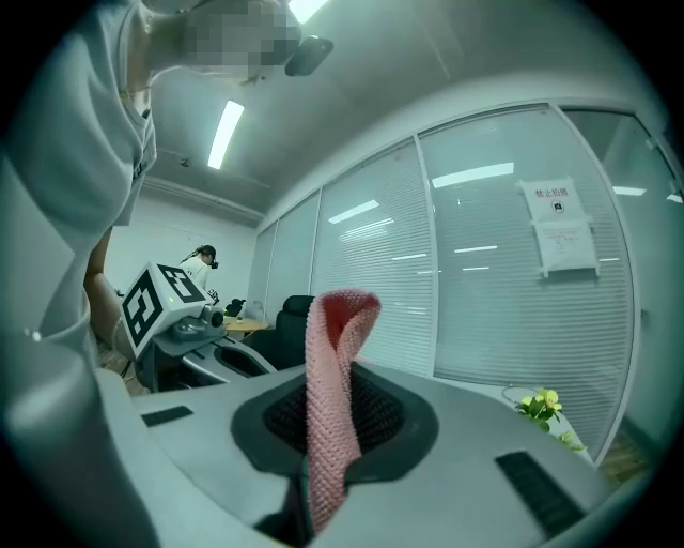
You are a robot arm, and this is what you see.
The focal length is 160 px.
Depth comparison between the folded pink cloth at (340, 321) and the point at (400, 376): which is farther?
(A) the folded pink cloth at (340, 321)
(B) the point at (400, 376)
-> A
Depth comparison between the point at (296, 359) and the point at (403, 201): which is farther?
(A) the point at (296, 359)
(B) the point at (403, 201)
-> A
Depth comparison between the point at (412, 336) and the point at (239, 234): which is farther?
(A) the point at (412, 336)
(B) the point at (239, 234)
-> B
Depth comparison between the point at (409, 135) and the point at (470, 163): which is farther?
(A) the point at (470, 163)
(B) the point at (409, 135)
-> B
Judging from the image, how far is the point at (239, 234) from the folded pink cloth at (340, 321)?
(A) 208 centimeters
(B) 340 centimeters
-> B
